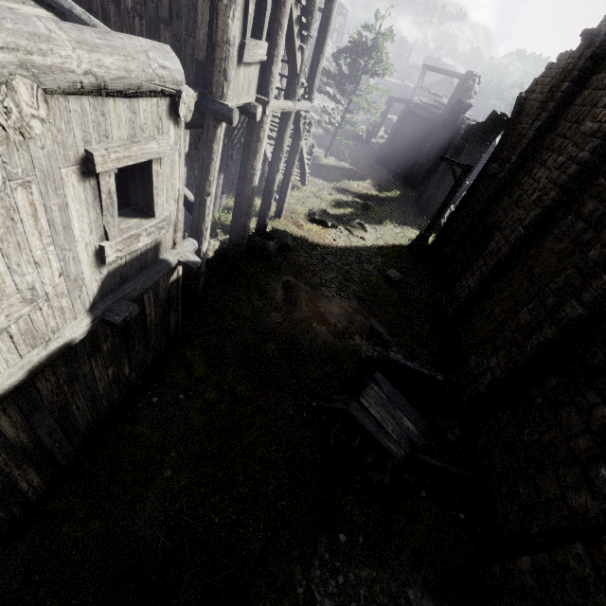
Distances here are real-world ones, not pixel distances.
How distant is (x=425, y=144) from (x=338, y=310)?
22569mm

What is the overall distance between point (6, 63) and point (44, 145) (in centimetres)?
63

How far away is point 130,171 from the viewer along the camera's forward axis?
419 cm

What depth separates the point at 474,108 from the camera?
5728 centimetres

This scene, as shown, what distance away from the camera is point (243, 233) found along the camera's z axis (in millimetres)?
9516

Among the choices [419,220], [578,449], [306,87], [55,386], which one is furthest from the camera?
[419,220]

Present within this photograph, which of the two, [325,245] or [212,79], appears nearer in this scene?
[212,79]

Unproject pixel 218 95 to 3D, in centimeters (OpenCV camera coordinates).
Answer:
(-159, -390, 569)

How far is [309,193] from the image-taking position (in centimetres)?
1777

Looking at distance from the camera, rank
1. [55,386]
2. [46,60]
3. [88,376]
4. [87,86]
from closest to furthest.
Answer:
[46,60]
[87,86]
[55,386]
[88,376]

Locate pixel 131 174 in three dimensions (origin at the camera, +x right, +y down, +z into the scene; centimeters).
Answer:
(-239, -178, 421)

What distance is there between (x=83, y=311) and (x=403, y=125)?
99.7ft

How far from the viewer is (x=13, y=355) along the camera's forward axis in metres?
3.21

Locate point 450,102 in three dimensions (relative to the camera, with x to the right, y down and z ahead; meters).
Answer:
(11.50, -15.65, 23.67)

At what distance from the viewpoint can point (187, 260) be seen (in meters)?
5.68

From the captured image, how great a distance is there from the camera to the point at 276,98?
417 inches

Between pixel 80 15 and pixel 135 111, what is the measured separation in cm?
169

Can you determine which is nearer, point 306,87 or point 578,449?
point 578,449

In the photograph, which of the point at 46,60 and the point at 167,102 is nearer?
the point at 46,60

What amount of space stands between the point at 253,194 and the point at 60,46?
257 inches

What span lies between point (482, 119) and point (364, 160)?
1855 inches

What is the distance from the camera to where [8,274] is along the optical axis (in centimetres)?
284

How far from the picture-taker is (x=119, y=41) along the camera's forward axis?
3057 millimetres
